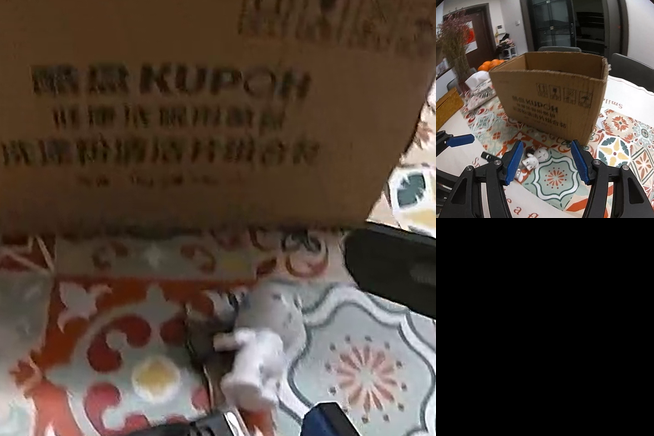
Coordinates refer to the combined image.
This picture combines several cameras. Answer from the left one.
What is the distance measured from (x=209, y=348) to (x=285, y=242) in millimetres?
78

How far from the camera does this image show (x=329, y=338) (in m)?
0.22

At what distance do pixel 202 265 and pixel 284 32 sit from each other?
0.366ft

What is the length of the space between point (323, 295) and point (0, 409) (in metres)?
0.15

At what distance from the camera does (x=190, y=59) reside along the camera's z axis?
6.91 inches

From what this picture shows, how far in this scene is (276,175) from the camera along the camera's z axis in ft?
0.74

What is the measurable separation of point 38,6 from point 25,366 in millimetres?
134

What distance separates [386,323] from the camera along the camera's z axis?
23.0 centimetres

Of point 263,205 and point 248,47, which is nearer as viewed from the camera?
point 248,47

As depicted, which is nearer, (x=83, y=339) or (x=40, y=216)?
(x=83, y=339)

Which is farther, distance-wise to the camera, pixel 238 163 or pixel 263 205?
pixel 263 205

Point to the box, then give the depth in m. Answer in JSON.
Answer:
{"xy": [150, 59], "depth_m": 0.173}

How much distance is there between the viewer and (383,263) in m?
0.12

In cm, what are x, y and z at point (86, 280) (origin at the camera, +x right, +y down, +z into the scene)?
(-5.8, 2.7, 21.9)

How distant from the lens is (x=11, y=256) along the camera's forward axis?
8.69 inches

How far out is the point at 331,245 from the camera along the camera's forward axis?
0.26m

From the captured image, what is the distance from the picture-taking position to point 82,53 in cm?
16.6

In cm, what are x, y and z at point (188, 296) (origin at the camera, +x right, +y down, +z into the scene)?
(-1.3, 3.4, 22.1)
